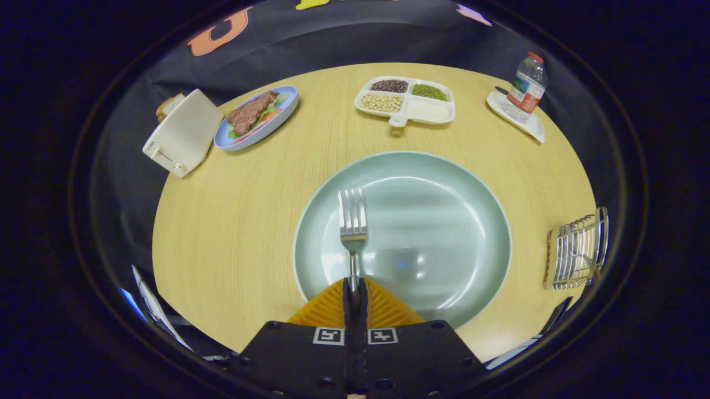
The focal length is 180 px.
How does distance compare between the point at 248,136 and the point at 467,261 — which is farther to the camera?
the point at 248,136

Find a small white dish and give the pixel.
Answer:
(525, 124)

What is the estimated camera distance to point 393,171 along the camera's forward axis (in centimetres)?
18.6

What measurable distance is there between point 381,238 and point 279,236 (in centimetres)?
11.4

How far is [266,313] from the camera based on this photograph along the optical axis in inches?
5.80

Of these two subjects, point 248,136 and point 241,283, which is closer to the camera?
point 241,283

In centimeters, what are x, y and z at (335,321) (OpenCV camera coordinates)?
(-1.3, 7.4, 7.7)

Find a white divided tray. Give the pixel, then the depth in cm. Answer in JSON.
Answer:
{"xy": [429, 111], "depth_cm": 22.3}

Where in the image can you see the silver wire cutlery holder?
(576, 252)

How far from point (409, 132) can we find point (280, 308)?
0.994ft

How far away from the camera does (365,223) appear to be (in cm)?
17.0

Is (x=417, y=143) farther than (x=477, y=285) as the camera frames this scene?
Yes

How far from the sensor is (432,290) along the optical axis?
0.456 feet

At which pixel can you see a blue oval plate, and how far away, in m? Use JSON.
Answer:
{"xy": [272, 125], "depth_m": 0.235}

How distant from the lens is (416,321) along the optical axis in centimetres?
7.3

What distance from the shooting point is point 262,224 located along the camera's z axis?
19.5cm

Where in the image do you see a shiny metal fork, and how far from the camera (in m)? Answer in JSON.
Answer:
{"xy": [353, 222], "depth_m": 0.171}

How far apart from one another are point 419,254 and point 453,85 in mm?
422

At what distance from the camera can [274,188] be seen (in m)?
0.21

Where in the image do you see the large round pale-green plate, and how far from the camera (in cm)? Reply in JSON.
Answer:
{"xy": [444, 183], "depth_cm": 17.5}

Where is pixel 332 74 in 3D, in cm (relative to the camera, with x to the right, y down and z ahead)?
(-7.6, -40.7, 35.8)

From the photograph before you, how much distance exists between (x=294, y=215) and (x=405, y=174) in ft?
0.44

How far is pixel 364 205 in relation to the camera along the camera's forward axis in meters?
0.18
